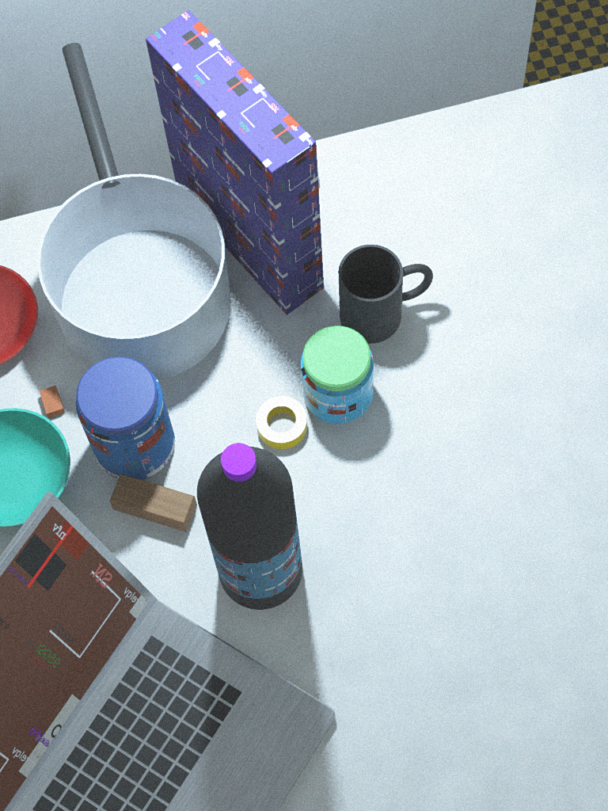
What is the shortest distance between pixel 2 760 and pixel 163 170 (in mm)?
1066

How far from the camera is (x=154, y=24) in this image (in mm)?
2018

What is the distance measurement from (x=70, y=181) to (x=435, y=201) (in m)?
0.685

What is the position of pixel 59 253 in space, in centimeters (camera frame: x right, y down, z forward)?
(-27.0, -16.9, 173.8)

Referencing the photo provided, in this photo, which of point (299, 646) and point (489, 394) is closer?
point (299, 646)

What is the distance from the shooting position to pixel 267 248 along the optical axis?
5.439 feet

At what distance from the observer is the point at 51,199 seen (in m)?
2.313

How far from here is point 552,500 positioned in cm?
166.2

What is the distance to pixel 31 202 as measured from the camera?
7.559 ft

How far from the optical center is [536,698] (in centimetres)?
157.8

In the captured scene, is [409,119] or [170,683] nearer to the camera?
[170,683]

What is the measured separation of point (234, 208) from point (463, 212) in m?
0.292

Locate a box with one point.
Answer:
(241, 159)

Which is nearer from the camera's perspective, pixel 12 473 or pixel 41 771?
pixel 41 771

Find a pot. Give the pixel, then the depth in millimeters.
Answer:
(133, 260), 1793 millimeters

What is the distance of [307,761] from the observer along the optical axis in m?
1.551

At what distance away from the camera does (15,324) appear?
176.5 cm

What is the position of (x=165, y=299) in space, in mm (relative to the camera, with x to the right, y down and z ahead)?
(-157, -119, 1771)

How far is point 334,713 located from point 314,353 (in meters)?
0.368
